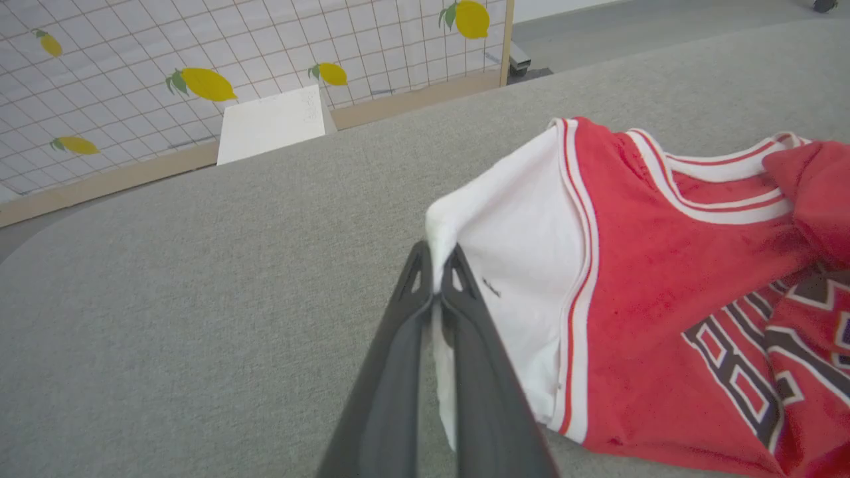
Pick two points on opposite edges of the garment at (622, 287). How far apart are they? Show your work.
Physical size: about 18.3 cm
Edges: (611, 452), (634, 129)
Size in the image = sqrt((634 - 611)^2 + (452 - 129)^2) = 324 px
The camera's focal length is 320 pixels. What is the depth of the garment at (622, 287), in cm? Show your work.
Depth = focal length * physical size / size in the image = 320 * 18.3 / 324 = 18.1 cm
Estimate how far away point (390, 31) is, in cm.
68.6
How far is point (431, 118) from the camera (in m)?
0.31
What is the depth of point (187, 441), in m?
0.17
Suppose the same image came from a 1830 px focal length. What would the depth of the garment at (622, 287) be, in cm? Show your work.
Depth = focal length * physical size / size in the image = 1830 * 18.3 / 324 = 103.4 cm
